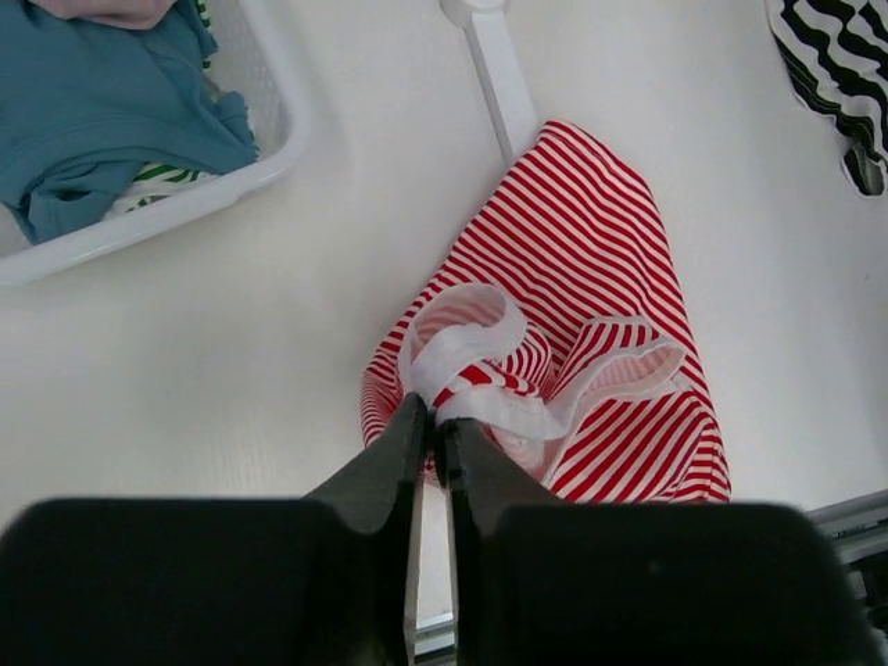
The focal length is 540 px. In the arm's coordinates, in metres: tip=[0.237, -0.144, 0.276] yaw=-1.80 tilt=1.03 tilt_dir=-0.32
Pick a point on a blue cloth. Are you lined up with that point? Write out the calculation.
Blue cloth: pixel (100, 103)
Spot straight below the gripper: (384, 417)
Error right in the image ~ -0.182 m
Error up in the image ~ 0.183 m
Image right, in the arm's axes = (cos(yaw), sin(yaw)) = (cos(-1.80), sin(-1.80)) = (-0.227, -0.974)
Image up, in the arm's axes = (-sin(yaw), cos(yaw)) = (0.974, -0.227)
Move = error right * image right + error up * image up = -0.182 * (-0.227, -0.974) + 0.183 * (0.974, -0.227) = (0.220, 0.136) m
Target = tip + move = (0.237, -0.144) + (0.220, 0.136) = (0.457, -0.008) m
Distance to move = sqrt(0.220**2 + 0.136**2) = 0.259 m
Lined up (within 0.02 m)? 0.259 >= 0.02, so no
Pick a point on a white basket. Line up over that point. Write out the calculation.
White basket: pixel (251, 63)
Spot straight below the gripper: (384, 417)
Error right in the image ~ -0.099 m
Error up in the image ~ 0.224 m
Image right, in the arm's axes = (cos(yaw), sin(yaw)) = (cos(-1.80), sin(-1.80)) = (-0.227, -0.974)
Image up, in the arm's axes = (-sin(yaw), cos(yaw)) = (0.974, -0.227)
Move = error right * image right + error up * image up = -0.099 * (-0.227, -0.974) + 0.224 * (0.974, -0.227) = (0.241, 0.046) m
Target = tip + move = (0.237, -0.144) + (0.241, 0.046) = (0.478, -0.098) m
Distance to move = sqrt(0.241**2 + 0.046**2) = 0.245 m
Already lined up (within 0.02 m)? 0.245 >= 0.02, so no
